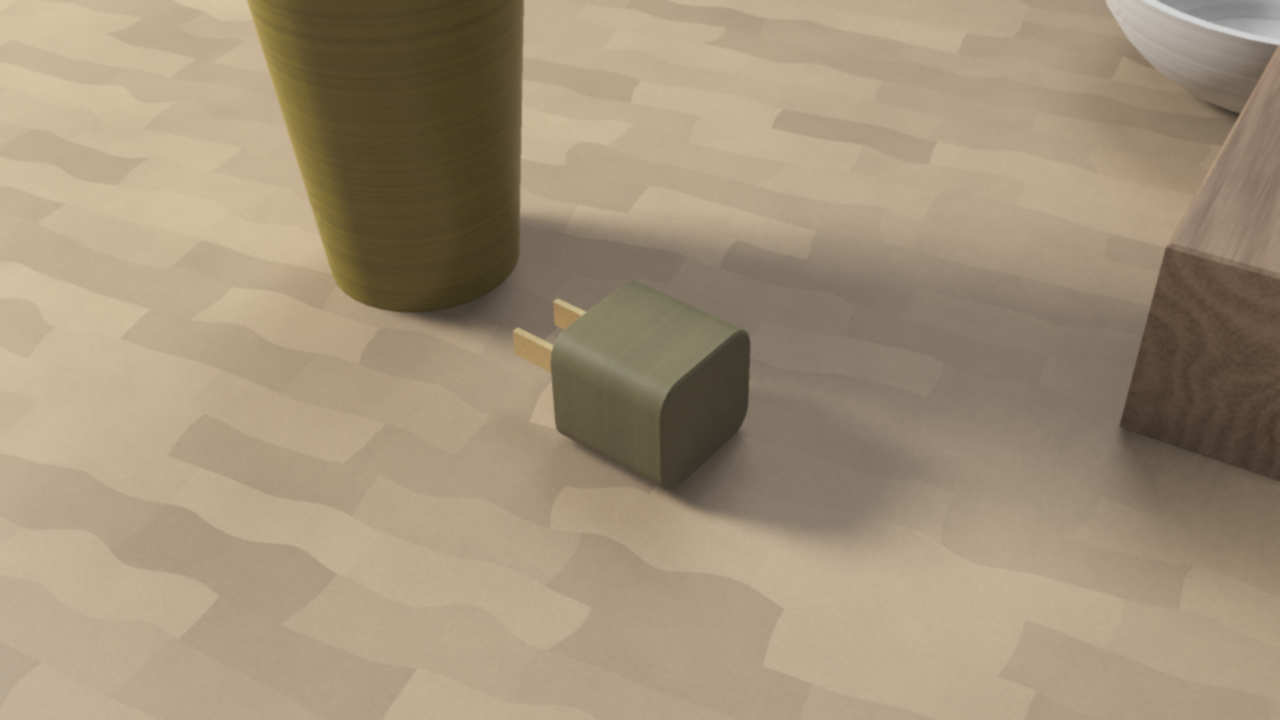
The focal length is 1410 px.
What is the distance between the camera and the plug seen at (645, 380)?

about 26.5 cm

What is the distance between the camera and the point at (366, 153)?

about 29.6 cm

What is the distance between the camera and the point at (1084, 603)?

about 25.5 cm

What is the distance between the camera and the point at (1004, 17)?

about 44.0 cm

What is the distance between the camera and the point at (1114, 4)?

about 38.3 cm

